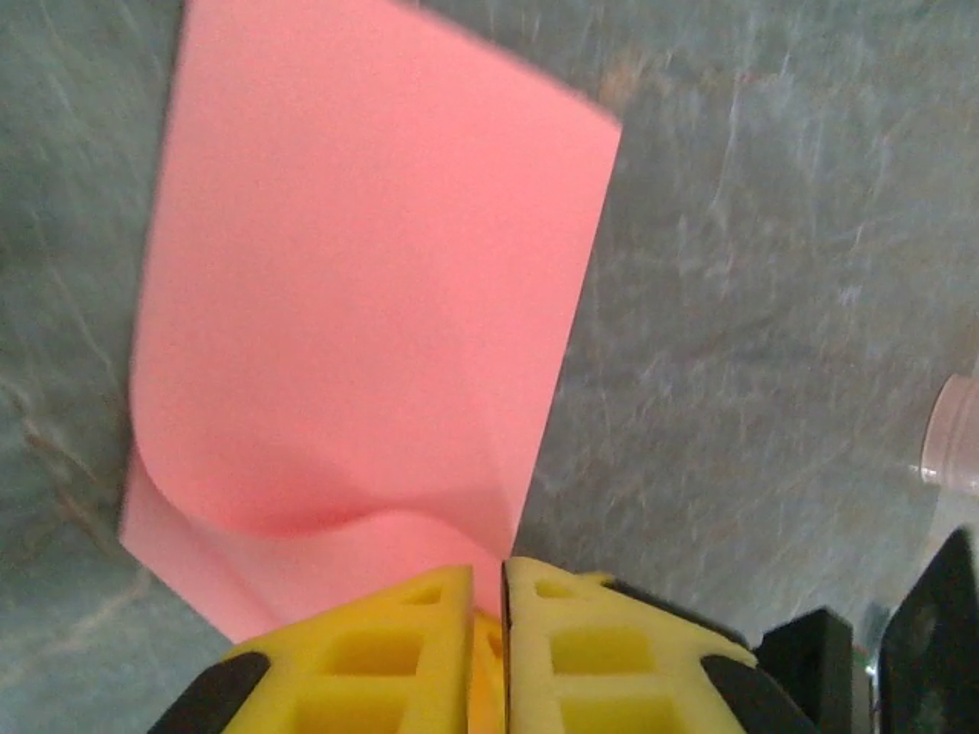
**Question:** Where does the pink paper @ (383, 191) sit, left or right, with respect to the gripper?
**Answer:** Left!

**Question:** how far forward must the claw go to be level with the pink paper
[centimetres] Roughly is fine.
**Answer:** About 5 centimeters, forward only.

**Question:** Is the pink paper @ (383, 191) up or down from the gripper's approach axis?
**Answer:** Go up.

